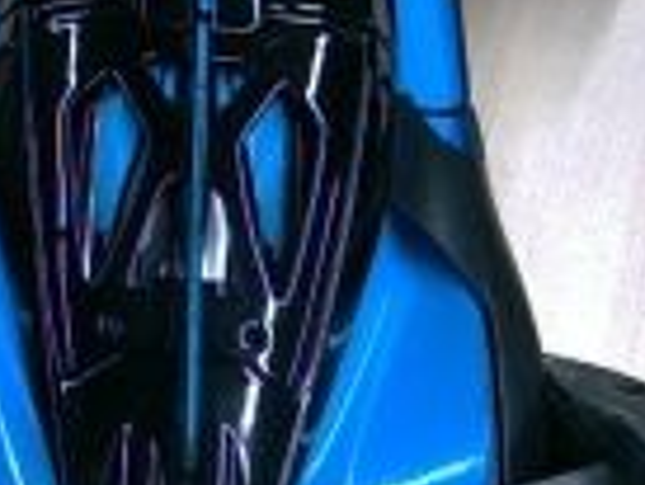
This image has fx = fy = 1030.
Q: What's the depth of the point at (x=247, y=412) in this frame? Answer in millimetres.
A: 75 mm
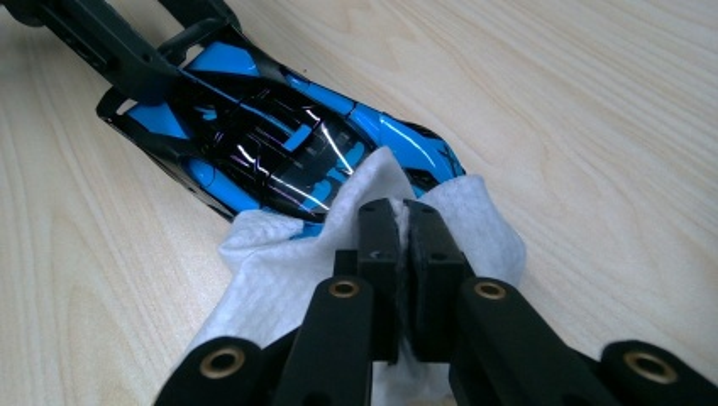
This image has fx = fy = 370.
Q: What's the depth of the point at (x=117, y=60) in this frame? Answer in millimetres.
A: 128 mm
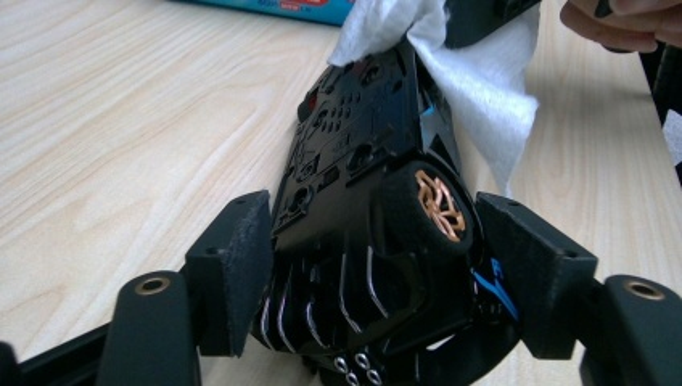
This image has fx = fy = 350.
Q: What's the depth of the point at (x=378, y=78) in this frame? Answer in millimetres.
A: 103 mm
